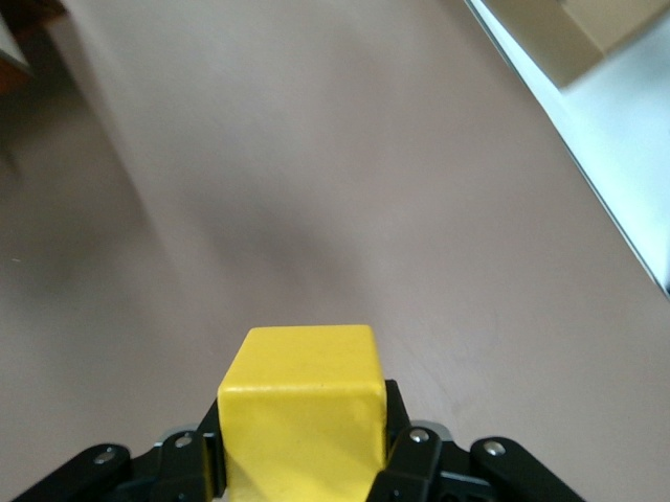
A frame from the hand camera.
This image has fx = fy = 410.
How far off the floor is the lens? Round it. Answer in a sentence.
The camera is at 0.37 m.
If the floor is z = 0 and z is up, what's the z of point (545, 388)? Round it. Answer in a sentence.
Its height is 0.00 m.
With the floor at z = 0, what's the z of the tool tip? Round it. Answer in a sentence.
The tips are 0.20 m up.
